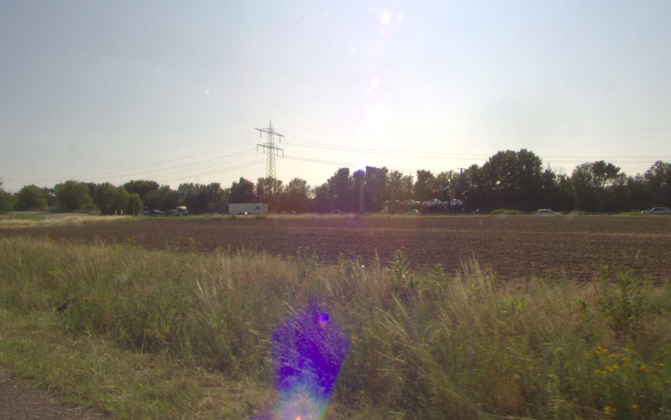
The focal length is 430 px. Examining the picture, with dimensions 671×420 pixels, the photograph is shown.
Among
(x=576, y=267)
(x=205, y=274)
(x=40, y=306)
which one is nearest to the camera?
(x=205, y=274)

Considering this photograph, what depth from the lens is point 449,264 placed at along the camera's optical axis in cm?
1013

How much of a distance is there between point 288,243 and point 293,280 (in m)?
9.57

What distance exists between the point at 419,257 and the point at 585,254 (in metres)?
4.46

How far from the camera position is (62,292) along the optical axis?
27.4 ft

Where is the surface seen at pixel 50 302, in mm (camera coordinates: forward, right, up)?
(8076, -5334, -1664)

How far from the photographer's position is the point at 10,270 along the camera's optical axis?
9934mm

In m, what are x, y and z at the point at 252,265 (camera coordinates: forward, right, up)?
(7.67, -1.47, -0.95)

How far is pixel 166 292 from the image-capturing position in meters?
6.99

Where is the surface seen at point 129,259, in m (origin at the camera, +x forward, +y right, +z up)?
(9.70, -4.65, -1.06)

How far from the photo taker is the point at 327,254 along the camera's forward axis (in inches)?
495

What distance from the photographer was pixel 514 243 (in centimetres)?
1509

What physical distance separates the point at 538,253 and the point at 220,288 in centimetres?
876

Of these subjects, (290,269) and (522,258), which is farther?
(522,258)

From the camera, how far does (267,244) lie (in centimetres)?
1577

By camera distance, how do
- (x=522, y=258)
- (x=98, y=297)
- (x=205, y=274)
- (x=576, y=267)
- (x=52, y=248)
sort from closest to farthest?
(x=98, y=297)
(x=205, y=274)
(x=576, y=267)
(x=522, y=258)
(x=52, y=248)

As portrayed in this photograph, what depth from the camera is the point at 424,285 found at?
626cm

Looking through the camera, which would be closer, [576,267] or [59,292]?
[59,292]

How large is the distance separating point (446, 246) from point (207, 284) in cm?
908

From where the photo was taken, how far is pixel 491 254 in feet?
38.2

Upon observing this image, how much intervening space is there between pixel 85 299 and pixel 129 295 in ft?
2.13

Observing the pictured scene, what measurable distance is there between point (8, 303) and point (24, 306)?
42cm

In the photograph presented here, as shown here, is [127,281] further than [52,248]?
No
